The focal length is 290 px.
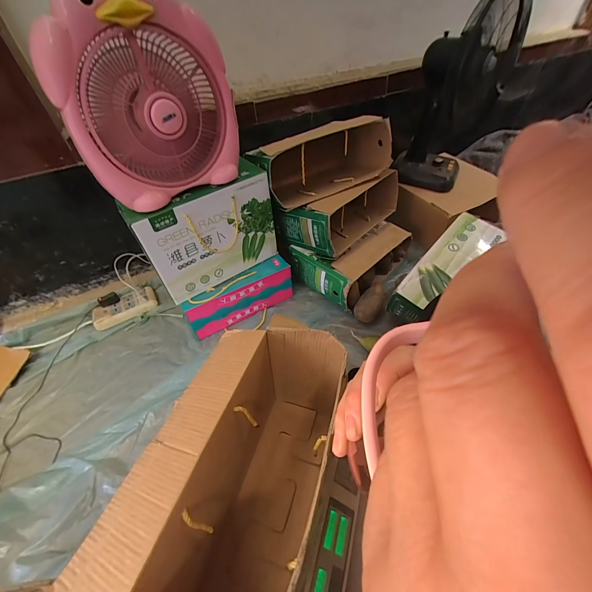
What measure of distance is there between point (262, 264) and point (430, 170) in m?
0.762

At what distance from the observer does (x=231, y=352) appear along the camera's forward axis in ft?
1.402

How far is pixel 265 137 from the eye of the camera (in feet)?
3.270

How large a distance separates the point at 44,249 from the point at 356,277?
0.941m

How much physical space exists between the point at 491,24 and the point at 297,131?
57.8 cm

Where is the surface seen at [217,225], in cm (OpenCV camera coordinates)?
(-20.4, -18.2, 74.5)

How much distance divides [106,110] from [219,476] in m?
0.747

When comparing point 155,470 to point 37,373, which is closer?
point 155,470

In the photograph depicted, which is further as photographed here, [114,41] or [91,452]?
[91,452]

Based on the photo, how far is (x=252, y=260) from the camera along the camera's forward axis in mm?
880

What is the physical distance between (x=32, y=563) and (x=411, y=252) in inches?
50.59

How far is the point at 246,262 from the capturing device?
86.9 cm

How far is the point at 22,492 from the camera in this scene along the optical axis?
2.030ft

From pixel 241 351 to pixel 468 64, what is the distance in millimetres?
957

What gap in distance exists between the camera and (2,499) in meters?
0.597

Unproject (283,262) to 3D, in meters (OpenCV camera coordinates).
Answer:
(-0.038, -0.106, 0.901)

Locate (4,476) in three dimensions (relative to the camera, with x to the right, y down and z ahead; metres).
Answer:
(-0.669, 0.415, 0.659)

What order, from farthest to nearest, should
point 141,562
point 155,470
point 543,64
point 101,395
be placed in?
point 543,64
point 101,395
point 155,470
point 141,562

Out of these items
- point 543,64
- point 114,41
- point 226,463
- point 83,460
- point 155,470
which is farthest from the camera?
point 543,64

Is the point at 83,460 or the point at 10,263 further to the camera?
the point at 10,263

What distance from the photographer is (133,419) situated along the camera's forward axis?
2.351 ft

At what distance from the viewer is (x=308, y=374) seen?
53.7cm

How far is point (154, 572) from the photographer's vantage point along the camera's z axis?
0.926ft
